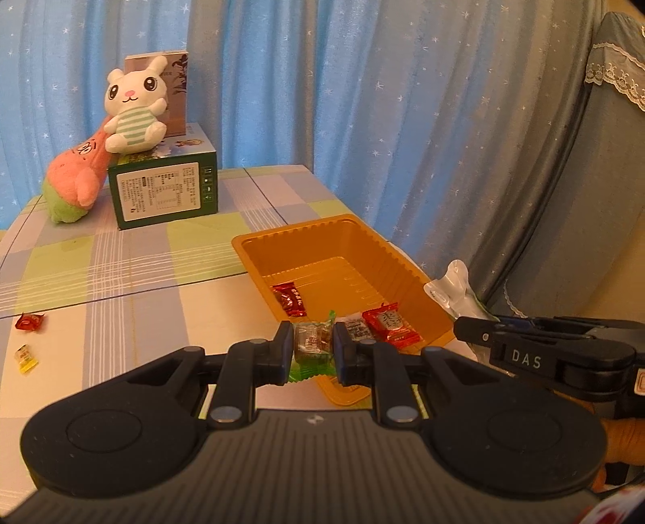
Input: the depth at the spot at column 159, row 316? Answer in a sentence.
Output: From where the picture was taken, the spot at column 159, row 316 is about 35.6cm away.
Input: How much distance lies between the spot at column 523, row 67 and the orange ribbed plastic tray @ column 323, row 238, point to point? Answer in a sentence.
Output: The distance from the spot at column 523, row 67 to the orange ribbed plastic tray @ column 323, row 238 is 94.1cm.
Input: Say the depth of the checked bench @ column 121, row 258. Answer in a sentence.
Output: The range from the camera to the checked bench @ column 121, row 258 is 42.1cm.
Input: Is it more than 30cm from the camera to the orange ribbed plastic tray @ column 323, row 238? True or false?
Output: true
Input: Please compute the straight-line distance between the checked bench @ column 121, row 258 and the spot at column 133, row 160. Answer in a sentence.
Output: The checked bench @ column 121, row 258 and the spot at column 133, row 160 are 16.9cm apart.
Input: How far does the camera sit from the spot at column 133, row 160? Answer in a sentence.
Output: The distance from the camera to the spot at column 133, row 160 is 43.4cm.
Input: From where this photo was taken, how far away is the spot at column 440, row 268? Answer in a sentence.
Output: In camera coordinates, the spot at column 440, row 268 has a depth of 123.6cm.
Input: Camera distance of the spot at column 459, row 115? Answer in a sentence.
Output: The scene depth at the spot at column 459, row 115 is 84.0cm.
